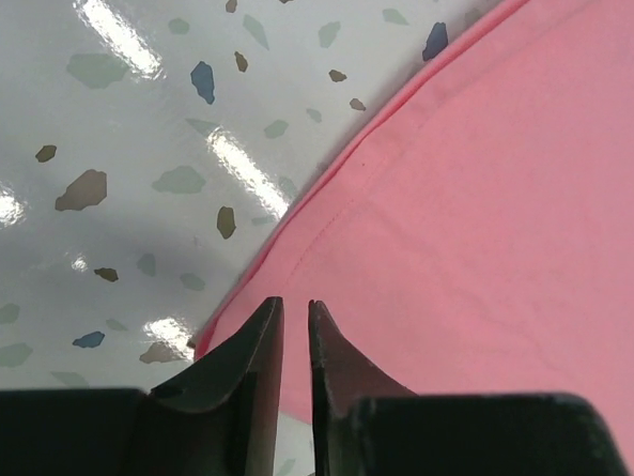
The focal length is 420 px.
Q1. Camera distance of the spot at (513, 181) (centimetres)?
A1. That's 25.1 centimetres.

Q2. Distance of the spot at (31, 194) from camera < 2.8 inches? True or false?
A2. False.

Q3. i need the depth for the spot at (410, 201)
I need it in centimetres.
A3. 22.0 centimetres from the camera.

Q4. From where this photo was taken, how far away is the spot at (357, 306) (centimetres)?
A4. 21.8 centimetres or so.

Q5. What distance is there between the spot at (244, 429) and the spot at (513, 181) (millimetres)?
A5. That's roughly 235 millimetres.

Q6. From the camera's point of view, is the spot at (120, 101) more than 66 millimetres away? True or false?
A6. True.

